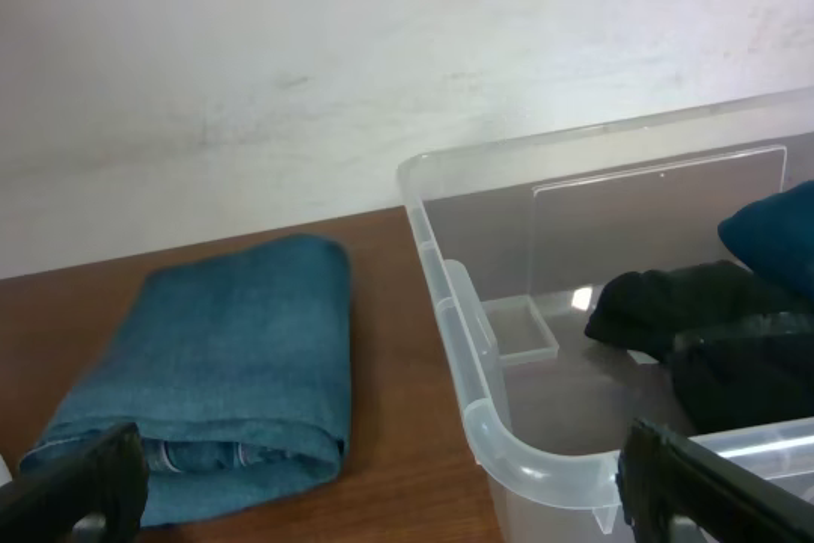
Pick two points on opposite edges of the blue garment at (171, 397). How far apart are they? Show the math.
Physical span ≈ 19.1 cm
Edge pixels: (46, 430), (348, 351)
Span in pixels = √((348 − 46)² + (430 − 351)²) = 312 px
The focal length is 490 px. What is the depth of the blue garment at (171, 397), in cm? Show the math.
Distance = focal length × physical span ÷ span in pixels = 490 × 19.1 ÷ 312 = 30.0 cm
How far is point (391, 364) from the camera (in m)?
0.372
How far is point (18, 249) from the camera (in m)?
0.622
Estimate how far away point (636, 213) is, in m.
0.378
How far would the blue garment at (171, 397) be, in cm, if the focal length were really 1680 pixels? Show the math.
Distance = focal length × physical span ÷ span in pixels = 1680 × 19.1 ÷ 312 = 102.8 cm
